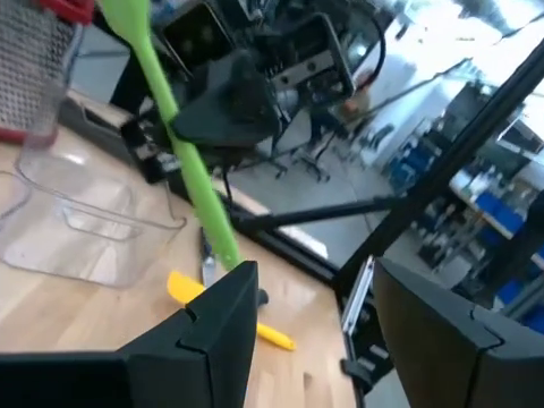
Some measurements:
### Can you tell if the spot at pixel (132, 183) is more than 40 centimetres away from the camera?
yes

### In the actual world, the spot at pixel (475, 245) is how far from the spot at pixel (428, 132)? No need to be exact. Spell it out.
one hundred fifty-four centimetres

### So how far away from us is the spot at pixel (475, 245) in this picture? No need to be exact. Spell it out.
four hundred fifty centimetres

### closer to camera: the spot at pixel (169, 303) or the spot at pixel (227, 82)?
the spot at pixel (227, 82)

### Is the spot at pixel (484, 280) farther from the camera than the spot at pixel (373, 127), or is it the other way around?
the spot at pixel (373, 127)

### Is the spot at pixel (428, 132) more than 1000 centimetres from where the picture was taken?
no

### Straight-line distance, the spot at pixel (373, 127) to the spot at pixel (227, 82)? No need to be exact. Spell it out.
four hundred ninety-eight centimetres

